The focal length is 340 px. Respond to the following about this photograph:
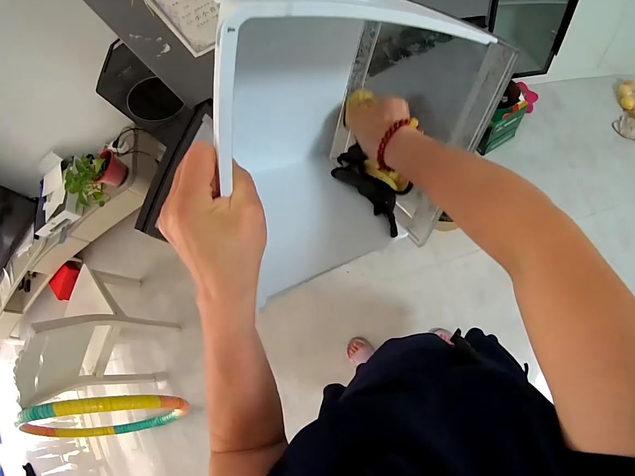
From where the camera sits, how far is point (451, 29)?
8.98 inches

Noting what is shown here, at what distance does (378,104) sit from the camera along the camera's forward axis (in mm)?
410

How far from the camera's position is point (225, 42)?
6.13 inches

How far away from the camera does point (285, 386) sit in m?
1.454

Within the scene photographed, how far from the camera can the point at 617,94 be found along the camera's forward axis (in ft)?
3.941

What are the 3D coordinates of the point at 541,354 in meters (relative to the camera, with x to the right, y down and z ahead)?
(0.146, 0.076, 0.176)

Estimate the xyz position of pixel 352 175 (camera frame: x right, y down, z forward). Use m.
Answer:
(0.051, -0.095, 0.503)

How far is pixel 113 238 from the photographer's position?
174.6 cm

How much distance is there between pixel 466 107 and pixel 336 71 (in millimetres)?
201

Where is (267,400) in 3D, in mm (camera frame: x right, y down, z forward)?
(-54, 158, 304)

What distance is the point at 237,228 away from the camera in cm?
22.7

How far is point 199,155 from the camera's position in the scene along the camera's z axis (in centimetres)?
20.8

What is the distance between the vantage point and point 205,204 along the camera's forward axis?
0.701ft
